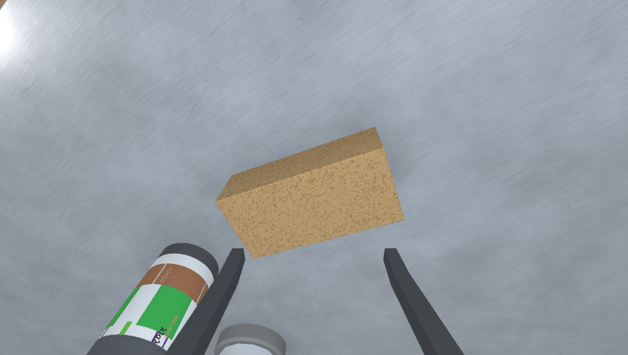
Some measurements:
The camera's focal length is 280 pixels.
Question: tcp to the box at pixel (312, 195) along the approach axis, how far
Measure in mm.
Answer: 39

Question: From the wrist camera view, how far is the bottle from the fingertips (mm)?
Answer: 148

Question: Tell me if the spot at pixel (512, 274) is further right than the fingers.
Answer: Yes

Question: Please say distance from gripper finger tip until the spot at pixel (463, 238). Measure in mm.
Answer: 167

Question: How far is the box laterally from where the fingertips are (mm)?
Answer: left: 1

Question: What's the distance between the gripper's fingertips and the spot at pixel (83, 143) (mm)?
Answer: 217

